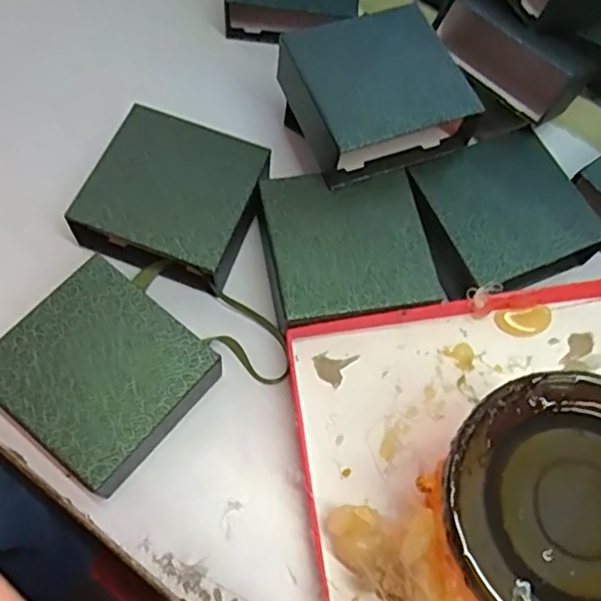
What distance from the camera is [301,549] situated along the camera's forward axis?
0.315 meters

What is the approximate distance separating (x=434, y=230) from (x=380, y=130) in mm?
66

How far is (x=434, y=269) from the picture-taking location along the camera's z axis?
345 mm

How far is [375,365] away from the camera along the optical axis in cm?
34.9

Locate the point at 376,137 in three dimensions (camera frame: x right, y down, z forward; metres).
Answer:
(0.042, -0.090, 0.340)

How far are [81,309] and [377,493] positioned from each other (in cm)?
18.5

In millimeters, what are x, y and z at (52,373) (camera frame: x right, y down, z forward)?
(-125, 37, 303)

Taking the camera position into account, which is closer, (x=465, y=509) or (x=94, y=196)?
(x=465, y=509)

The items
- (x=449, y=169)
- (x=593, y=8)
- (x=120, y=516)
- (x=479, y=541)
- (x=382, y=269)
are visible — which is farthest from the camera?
(x=593, y=8)

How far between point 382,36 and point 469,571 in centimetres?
29.2

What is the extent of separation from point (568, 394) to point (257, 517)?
6.52 inches

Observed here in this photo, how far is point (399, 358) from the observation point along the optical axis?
35.1 cm

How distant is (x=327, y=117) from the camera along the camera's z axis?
1.110 feet

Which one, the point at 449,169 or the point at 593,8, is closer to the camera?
the point at 449,169

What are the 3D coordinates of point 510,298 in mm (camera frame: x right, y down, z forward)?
(121, -1, 354)

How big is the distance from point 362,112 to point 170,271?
146 millimetres

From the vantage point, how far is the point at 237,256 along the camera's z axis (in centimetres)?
38.5

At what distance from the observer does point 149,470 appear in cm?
32.3

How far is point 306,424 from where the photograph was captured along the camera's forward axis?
0.336 metres

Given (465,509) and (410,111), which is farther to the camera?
(410,111)

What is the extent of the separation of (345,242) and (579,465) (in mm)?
164

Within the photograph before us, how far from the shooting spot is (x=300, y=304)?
33.2 cm

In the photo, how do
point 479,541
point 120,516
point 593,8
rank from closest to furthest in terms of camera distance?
1. point 479,541
2. point 120,516
3. point 593,8
